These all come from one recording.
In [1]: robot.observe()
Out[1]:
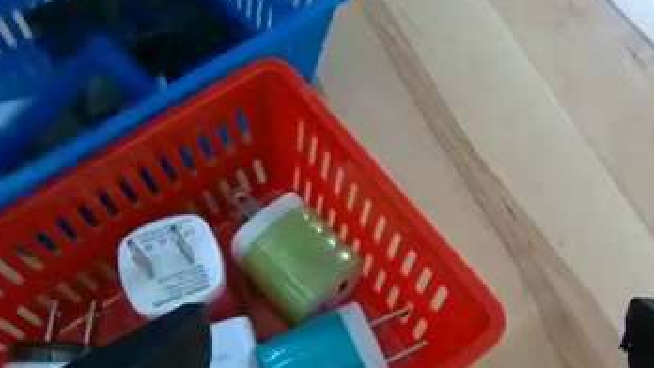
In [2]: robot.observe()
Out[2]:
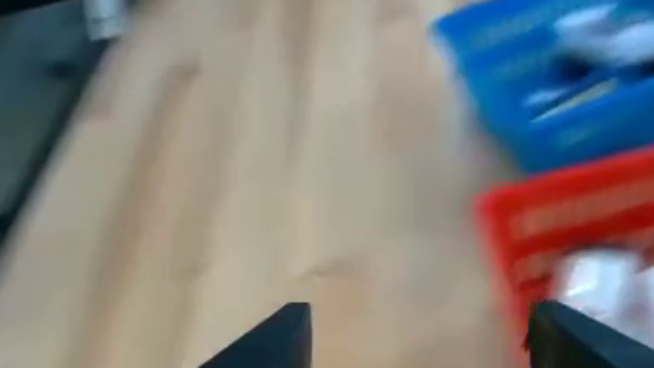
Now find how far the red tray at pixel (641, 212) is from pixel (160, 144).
314 mm.
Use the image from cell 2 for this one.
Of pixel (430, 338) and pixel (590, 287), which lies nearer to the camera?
Pixel (590, 287).
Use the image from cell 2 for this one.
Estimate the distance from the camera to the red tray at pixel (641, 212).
238 mm.
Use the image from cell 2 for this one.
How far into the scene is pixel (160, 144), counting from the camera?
435 mm.
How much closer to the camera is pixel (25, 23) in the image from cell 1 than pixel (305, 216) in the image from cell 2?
75 mm.
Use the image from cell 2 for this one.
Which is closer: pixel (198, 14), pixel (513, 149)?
Pixel (513, 149).
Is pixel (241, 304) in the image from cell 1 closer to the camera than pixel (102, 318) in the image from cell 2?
Yes.
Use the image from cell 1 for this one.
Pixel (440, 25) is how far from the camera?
281 mm.
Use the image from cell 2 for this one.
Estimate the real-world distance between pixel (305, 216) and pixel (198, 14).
305 mm.
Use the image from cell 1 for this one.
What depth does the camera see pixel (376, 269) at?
202 mm.
